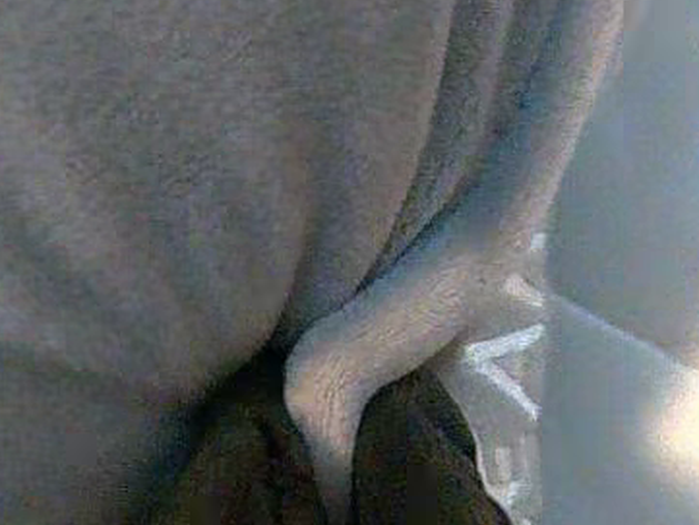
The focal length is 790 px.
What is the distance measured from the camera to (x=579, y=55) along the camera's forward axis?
0.08 m

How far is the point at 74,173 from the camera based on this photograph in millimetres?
60

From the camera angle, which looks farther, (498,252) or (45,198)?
(498,252)

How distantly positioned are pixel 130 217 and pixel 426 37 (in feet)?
0.10

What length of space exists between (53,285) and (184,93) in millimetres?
19

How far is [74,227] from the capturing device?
2.43 inches

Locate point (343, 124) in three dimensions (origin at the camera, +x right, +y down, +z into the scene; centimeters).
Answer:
(-0.1, -1.2, 7.0)

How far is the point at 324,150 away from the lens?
0.231 ft

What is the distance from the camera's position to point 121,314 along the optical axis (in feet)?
0.22

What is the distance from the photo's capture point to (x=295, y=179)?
71mm

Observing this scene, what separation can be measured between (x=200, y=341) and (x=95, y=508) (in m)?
0.02

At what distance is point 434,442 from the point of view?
0.07m

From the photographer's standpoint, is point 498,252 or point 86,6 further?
point 498,252

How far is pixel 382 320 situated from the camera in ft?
0.26

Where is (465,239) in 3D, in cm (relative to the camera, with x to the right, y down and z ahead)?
(1.2, -0.2, 8.4)

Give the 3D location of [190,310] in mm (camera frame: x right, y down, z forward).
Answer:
(-15, 5, 73)

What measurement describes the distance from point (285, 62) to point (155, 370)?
31mm

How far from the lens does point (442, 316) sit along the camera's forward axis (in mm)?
83

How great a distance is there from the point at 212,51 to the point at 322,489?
4.1 cm

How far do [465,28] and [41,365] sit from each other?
0.159 feet
